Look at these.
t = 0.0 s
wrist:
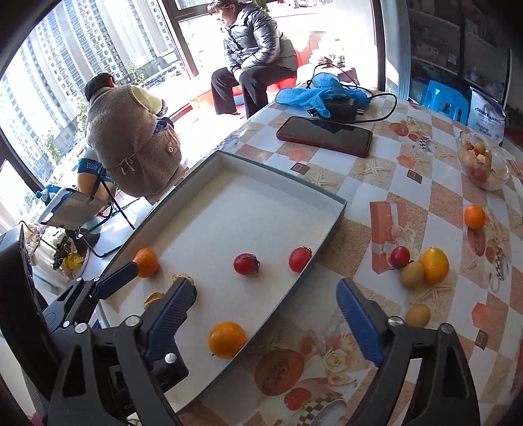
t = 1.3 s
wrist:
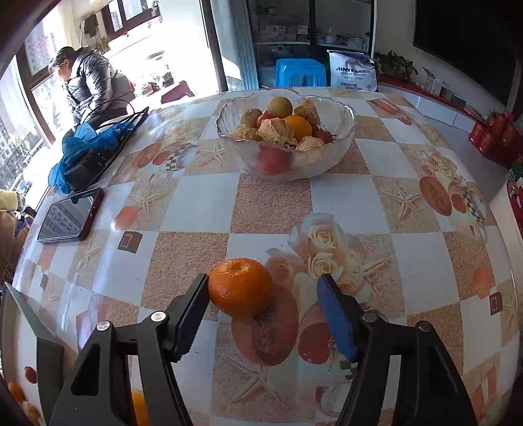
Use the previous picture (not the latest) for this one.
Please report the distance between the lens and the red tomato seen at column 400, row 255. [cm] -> 16.5
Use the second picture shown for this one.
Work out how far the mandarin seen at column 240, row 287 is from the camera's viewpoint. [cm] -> 9.6
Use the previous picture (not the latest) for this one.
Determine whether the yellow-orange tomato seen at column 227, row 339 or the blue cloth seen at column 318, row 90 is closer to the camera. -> yellow-orange tomato
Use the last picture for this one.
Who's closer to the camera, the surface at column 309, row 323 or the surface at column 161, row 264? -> surface at column 309, row 323
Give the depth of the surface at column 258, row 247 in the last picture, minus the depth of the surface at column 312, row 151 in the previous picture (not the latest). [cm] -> -15.7
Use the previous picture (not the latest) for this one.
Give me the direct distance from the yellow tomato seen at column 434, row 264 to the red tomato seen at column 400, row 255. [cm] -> 4.0
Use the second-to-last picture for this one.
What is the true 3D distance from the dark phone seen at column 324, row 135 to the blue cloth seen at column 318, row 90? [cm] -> 11.0
